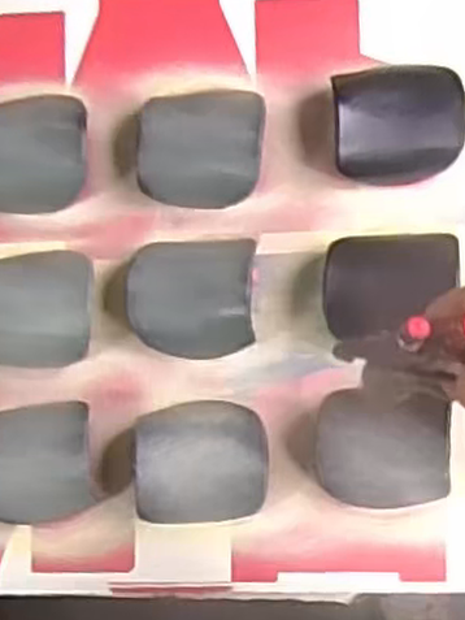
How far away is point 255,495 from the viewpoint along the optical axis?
2.106 ft

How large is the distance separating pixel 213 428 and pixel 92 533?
0.126 meters

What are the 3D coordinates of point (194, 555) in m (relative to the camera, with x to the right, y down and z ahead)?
(-0.028, 0.180, 0.666)

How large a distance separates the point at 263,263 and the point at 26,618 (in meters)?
0.989

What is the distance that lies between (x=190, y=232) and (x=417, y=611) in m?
0.837

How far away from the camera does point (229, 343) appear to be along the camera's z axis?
26.30 inches

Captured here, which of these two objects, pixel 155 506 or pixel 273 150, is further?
pixel 273 150

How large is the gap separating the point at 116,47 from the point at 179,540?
38.0 cm

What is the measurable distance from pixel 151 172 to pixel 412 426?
0.265 m

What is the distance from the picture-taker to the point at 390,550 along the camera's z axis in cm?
64.9

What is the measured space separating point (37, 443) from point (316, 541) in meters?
0.212

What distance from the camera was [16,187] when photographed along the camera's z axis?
692 mm

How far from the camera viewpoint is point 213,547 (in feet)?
2.178

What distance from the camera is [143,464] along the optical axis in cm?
63.7

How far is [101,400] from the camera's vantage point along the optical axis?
69.5cm

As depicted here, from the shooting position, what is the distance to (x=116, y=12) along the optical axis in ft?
2.437

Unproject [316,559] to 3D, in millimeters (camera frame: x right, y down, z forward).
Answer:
(61, 181, 657)

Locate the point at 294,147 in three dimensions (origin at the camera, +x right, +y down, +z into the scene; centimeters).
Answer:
(4.7, -12.1, 70.7)

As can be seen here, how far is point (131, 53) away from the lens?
2.409 feet
